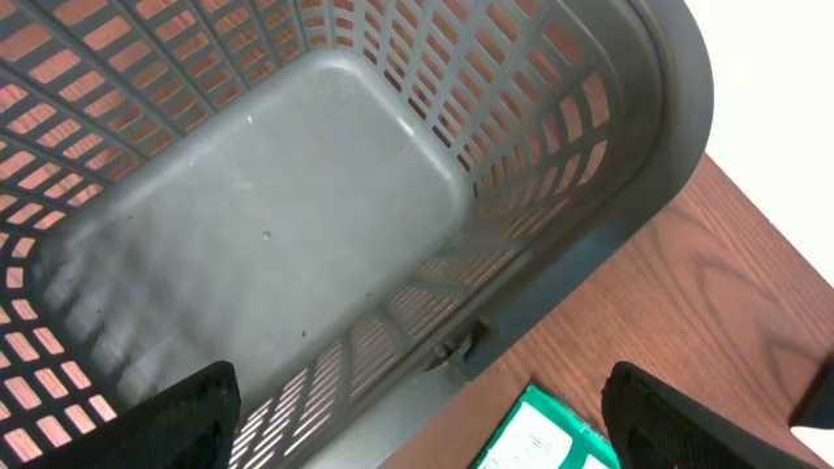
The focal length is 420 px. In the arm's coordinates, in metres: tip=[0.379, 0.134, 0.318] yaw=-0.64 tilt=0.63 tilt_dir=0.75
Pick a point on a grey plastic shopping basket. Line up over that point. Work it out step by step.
Grey plastic shopping basket: pixel (305, 171)
Going straight down, the gripper lands at: (374, 323)
Error right in the picture ≈ -0.071 m
Error up in the picture ≈ 0.146 m
Picture right, in the arm's axes = (cos(yaw), sin(yaw)) = (cos(-0.64), sin(-0.64)) = (0.802, -0.597)
Picture up, in the arm's axes = (-sin(yaw), cos(yaw)) = (0.597, 0.802)
Move = error right × picture right + error up × picture up = -0.071 × (0.802, -0.597) + 0.146 × (0.597, 0.802) = (0.030, 0.159) m
Goal = tip + move = (0.379, 0.134) + (0.030, 0.159) = (0.409, 0.293) m
Distance to move = √(0.030² + 0.159²) = 0.162 m
Already lined up (within 0.02 m)? 0.162 ≥ 0.02, so no
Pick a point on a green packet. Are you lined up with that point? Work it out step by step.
Green packet: pixel (542, 438)
Going straight down, the gripper lands at: (374, 323)
Error right in the picture ≈ 0.164 m
Error up in the picture ≈ -0.108 m
Picture right, in the arm's axes = (cos(yaw), sin(yaw)) = (cos(-0.64), sin(-0.64)) = (0.802, -0.597)
Picture up, in the arm's axes = (-sin(yaw), cos(yaw)) = (0.597, 0.802)
Move = error right × picture right + error up × picture up = 0.164 × (0.802, -0.597) + (-0.108) × (0.597, 0.802) = (0.067, -0.185) m
Goal = tip + move = (0.379, 0.134) + (0.067, -0.185) = (0.446, -0.051) m
Distance to move = √(0.067² + (-0.185)²) = 0.197 m
Lined up (within 0.02 m)? 0.197 ≥ 0.02, so no
